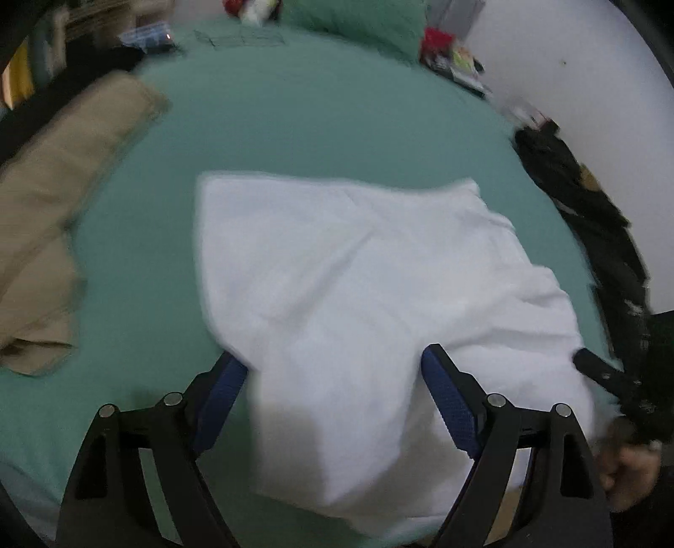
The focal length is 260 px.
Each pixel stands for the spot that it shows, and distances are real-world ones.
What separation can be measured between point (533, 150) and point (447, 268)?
0.667 metres

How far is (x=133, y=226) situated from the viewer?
0.121m

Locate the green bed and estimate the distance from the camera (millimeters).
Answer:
[295,118], 232 millimeters

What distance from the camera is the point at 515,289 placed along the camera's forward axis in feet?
0.487

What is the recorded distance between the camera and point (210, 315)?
10.9 cm

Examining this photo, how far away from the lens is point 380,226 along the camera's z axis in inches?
6.21

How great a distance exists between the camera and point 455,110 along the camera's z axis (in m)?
0.511

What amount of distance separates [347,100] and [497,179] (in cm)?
25.5

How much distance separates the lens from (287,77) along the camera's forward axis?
1.003ft

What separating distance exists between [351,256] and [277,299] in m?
0.047

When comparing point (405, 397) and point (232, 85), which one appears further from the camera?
point (232, 85)

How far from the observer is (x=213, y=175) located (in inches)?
6.13

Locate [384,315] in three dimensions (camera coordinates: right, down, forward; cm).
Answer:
(2.4, 1.9, 12.4)

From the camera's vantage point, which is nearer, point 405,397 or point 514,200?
point 405,397

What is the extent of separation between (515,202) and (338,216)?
31.6 cm

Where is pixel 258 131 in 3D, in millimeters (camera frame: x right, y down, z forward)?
(-68, -131, 202)

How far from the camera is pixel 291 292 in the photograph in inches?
4.66

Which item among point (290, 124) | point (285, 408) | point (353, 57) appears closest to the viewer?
point (285, 408)
